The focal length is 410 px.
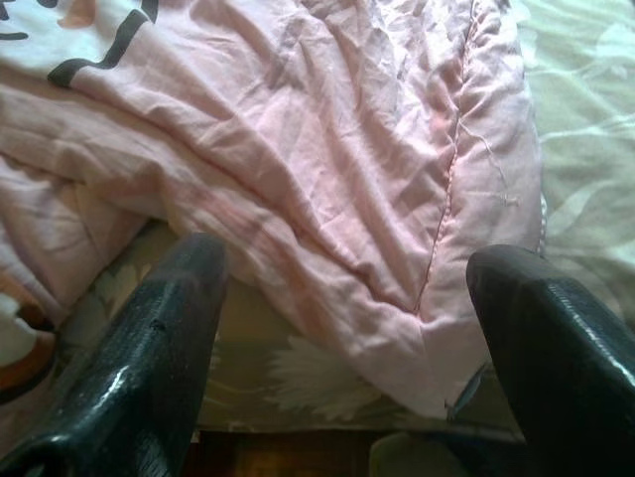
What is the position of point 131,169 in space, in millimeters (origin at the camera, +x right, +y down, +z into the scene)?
(-93, -35, 196)

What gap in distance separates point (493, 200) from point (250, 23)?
0.584 ft

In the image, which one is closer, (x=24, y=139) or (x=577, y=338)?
(x=577, y=338)

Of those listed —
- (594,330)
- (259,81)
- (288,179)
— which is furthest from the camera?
(259,81)

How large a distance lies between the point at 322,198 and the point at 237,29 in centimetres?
12.5

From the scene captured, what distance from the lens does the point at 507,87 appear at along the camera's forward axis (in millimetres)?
213

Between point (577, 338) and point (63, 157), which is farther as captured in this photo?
point (63, 157)

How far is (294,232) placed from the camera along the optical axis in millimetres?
199

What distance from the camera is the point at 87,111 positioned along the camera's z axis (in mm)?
202

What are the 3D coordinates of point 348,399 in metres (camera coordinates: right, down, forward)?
(0.019, 0.098, 0.241)

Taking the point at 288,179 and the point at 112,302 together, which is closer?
the point at 288,179

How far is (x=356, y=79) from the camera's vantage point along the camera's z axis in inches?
9.08

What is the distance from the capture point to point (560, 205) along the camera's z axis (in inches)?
8.34

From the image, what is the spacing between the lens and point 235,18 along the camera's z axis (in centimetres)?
24.4

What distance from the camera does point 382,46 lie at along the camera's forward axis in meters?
0.24

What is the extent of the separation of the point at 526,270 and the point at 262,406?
0.767ft

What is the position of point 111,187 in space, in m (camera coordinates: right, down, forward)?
(-0.105, -0.026, 0.200)

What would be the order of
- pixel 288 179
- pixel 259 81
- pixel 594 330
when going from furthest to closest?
pixel 259 81, pixel 288 179, pixel 594 330

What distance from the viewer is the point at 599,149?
0.22 m

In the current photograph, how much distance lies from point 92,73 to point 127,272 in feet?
0.36

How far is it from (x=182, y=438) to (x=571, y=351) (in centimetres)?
6.7

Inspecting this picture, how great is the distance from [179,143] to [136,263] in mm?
76

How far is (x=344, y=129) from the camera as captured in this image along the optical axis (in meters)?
0.22
